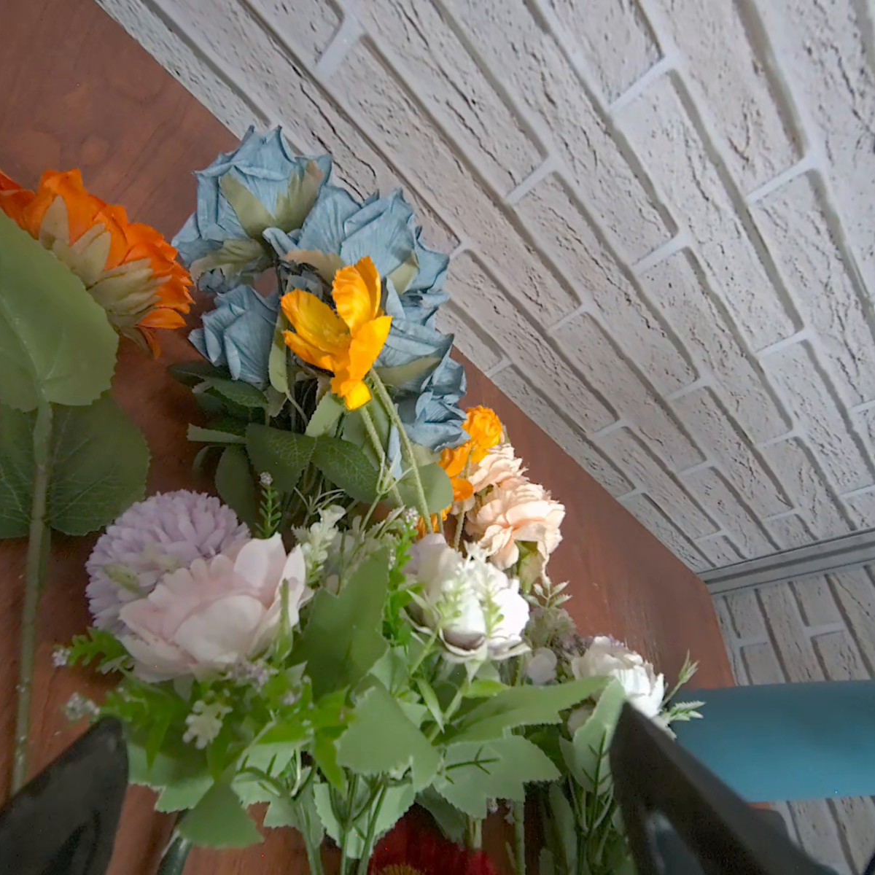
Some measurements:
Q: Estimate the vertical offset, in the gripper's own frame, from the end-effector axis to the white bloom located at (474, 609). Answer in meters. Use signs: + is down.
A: 0.042
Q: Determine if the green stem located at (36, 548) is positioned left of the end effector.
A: yes
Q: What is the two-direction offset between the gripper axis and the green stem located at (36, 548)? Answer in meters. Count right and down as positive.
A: [-0.125, 0.025]
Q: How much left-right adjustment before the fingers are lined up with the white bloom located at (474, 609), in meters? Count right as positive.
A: 0.040
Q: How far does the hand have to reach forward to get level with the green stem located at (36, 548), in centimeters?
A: 9.2
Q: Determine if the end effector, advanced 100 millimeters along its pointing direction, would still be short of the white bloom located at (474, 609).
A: no
